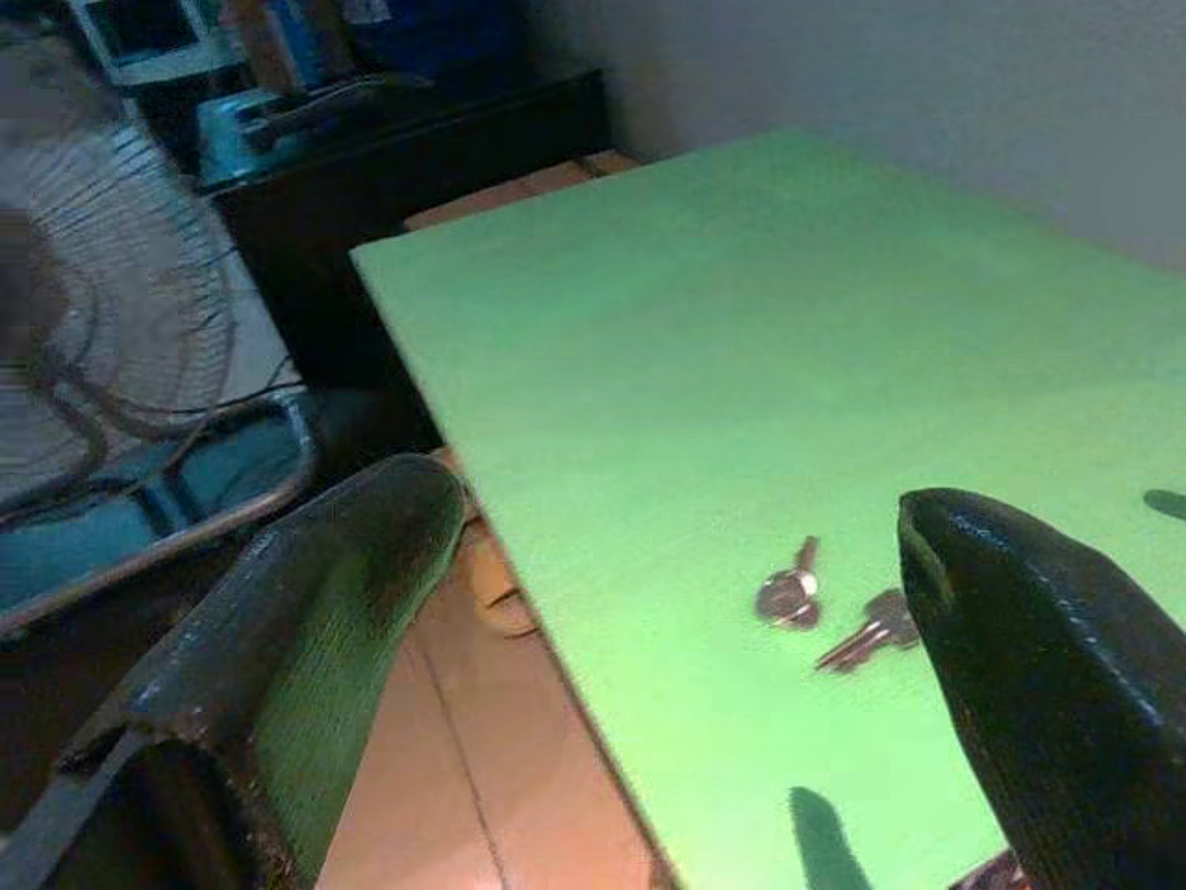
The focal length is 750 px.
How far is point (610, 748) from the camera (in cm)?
28.8
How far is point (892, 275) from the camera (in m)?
0.53
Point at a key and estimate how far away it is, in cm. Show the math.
Position in the image: (788, 603)
Endpoints: (764, 582), (818, 582)
Size in pixels = 818 - 764 = 54 px
Actual size: about 2.4 cm
Distance = focal length * actual size / size in pixels = 750 * 2.4 / 54 = 33.3 cm
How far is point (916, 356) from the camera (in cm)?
45.6
